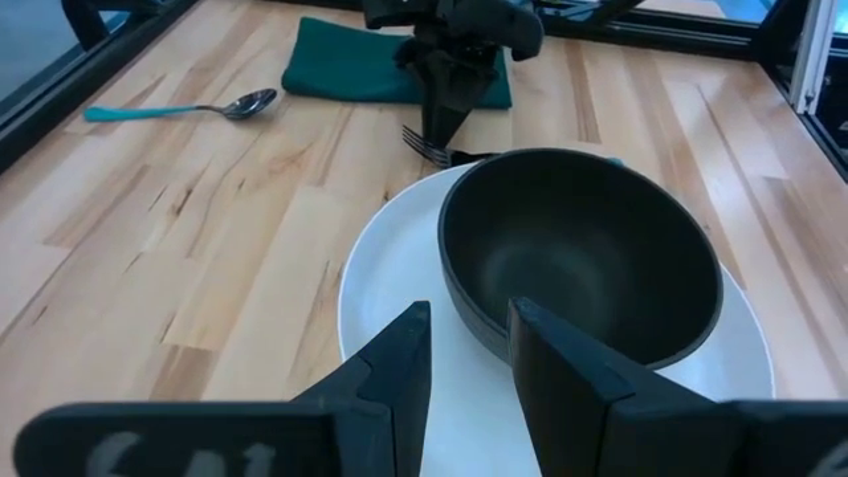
Moving straight along its axis, the tool tip reaches the level of the dark green napkin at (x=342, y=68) after 38.2 cm.
Before approaching the dark green napkin, the arm must first move 10.1 cm to the left and 7.4 cm up.
The Euclidean distance from the gripper fingertips to the bowl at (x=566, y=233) is 20.3 cm.
To aim the arm at the spoon, jog it 17.4 cm to the left and 4.1 cm up.
The depth of the fork is 38.3 cm.
To be level with the spoon, the gripper must still advance 31.8 cm.
